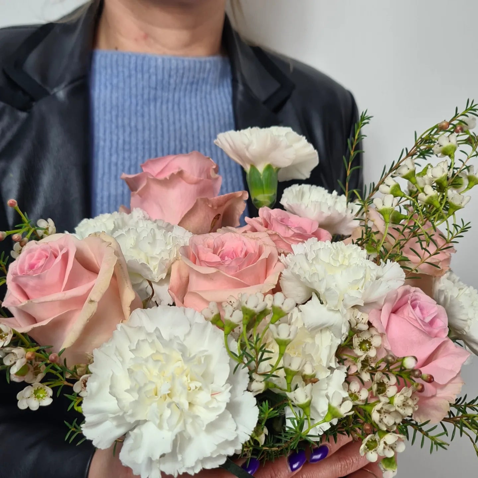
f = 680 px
Question: Give your best guess for how wide the green calyx is. [inches]
Answer: around 0.7 inches

Question: Which is farther out, the pink rose located at (423, 344) or the green calyx?
Answer: the green calyx

Question: What is the real-world size of the pink rose located at (423, 344) at its longest? [inches]
Answer: around 2.6 inches

